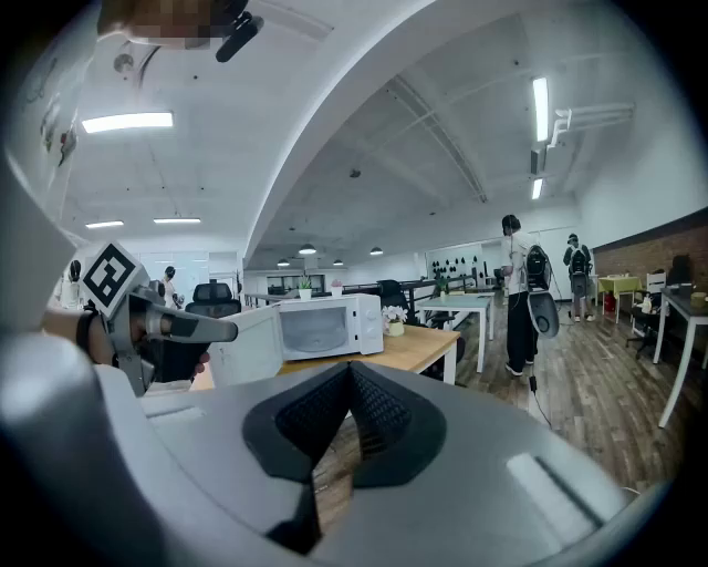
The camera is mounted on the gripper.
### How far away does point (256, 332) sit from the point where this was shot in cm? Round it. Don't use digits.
Forty-five centimetres

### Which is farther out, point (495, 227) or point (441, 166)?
Point (495, 227)

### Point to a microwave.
(329, 325)

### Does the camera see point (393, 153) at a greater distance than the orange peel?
Not in this picture

